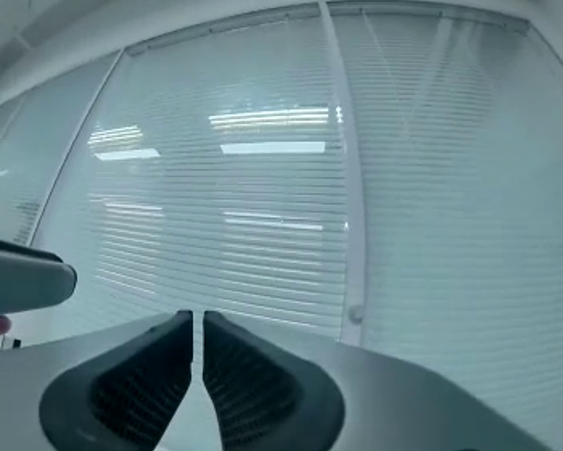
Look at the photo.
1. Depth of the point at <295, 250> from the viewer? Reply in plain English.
The depth is 566 millimetres.
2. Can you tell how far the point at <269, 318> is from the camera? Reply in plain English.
Roughly 524 millimetres from the viewpoint.
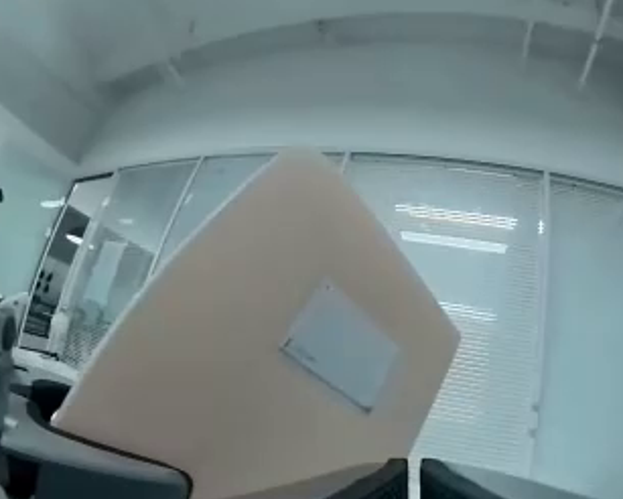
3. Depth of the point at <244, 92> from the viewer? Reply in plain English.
The depth is 2387 millimetres.
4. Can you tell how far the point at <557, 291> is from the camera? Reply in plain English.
Roughly 1000 millimetres from the viewpoint.
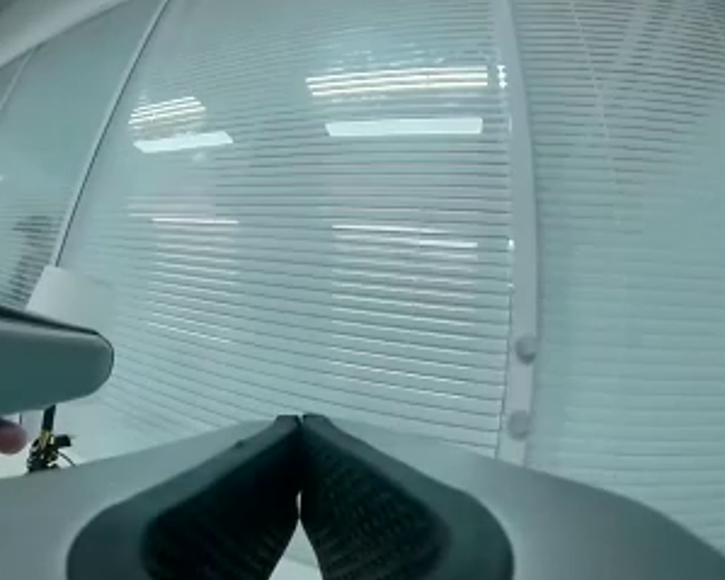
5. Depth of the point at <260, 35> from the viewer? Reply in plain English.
The depth is 791 millimetres.
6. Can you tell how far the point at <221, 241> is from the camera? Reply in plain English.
Roughly 678 millimetres from the viewpoint.
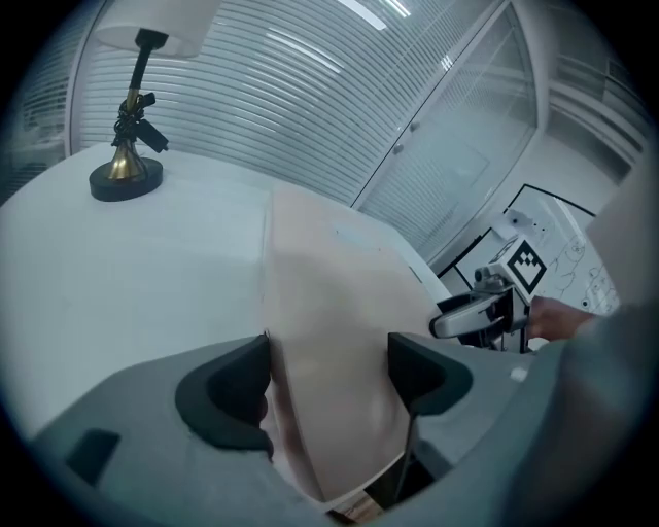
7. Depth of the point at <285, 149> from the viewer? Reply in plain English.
The depth is 387 millimetres.
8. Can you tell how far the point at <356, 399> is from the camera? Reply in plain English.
Roughly 63 millimetres from the viewpoint.
